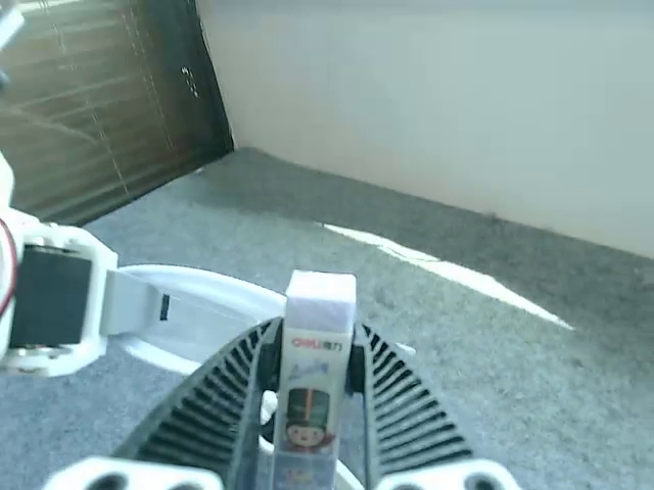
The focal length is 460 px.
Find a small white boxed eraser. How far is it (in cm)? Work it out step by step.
Location: (321, 298)
Endpoints: (288, 299), (356, 304)
Span in pixels = sqrt((356 - 288)^2 + (304 - 299)^2) = 68 px
Real span ≈ 1.7 cm
Distance from the camera = focal length * real span / span in pixels = 460 * 1.7 / 68 = 11.5 cm
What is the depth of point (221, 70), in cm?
69.4
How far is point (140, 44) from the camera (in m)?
0.64
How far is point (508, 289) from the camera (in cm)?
42.1
